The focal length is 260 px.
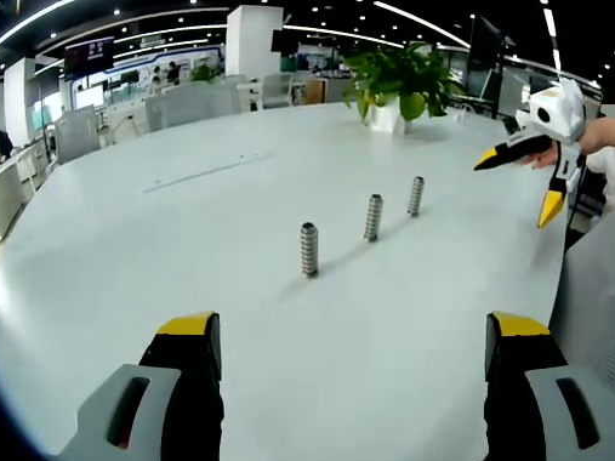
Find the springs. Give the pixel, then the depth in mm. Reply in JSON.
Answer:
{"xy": [373, 218], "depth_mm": 283}

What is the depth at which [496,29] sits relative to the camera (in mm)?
1140

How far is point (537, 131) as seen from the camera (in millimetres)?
235

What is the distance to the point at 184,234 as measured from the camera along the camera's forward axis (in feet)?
1.045

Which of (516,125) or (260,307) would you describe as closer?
(260,307)

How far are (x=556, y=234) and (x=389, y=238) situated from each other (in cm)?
30.5

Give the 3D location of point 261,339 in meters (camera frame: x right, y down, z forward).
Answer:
(-0.041, 0.090, 0.199)

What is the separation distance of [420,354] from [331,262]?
135mm

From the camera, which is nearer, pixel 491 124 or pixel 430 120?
pixel 430 120

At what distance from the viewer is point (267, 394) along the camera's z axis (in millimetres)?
159

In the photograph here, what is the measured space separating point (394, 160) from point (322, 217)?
11.13 inches

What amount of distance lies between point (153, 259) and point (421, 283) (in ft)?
1.020

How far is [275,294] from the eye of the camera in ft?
0.790

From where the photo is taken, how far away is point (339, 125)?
0.805 metres

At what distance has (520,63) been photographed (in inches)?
134.14

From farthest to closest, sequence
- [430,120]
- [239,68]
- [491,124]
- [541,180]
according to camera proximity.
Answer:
[239,68] > [491,124] > [430,120] > [541,180]

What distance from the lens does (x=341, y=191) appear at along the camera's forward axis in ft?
1.344

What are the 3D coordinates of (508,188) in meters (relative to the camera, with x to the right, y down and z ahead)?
(0.424, -0.082, 0.418)
